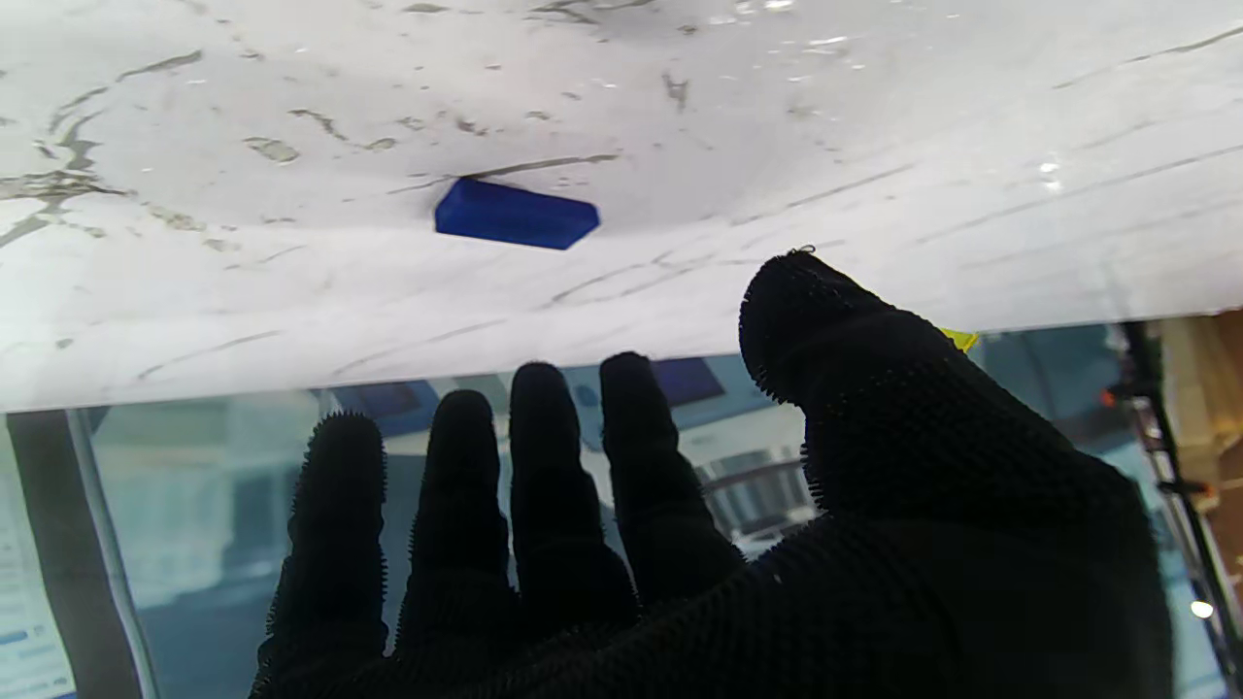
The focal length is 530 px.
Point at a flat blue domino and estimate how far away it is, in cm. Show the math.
Location: (514, 214)
Edge pixels: (439, 203), (596, 227)
Apparent size = √((596 - 439)² + (227 - 203)²) = 159 px
Actual size ≈ 4.4 cm
Depth = focal length · actual size / apparent size = 530 · 4.4 / 159 = 14.7 cm
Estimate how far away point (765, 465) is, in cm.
61.8
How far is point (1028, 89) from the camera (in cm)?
12.7
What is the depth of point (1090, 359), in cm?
82.5
